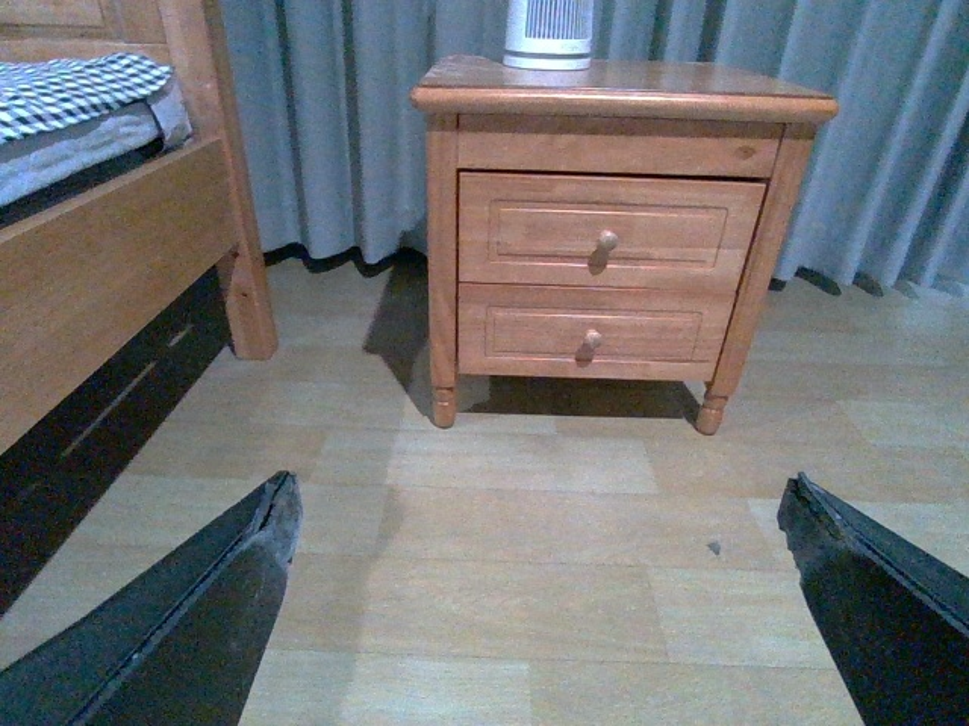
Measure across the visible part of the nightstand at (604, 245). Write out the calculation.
Real span ~ 43.6 cm
Edge pixels: (429, 240), (779, 250)
Span in the image = sqrt((779 - 429)**2 + (250 - 240)**2) = 350 px
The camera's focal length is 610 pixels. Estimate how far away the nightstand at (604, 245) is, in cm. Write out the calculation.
Depth = focal length * real span / span in the image = 610 * 43.6 / 350 = 76.0 cm
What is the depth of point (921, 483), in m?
0.834
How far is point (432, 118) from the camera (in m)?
0.674
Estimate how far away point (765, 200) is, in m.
0.724
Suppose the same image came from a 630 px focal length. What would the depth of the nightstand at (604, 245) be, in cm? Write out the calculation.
Depth = focal length * real span / span in the image = 630 * 43.6 / 350 = 78.5 cm
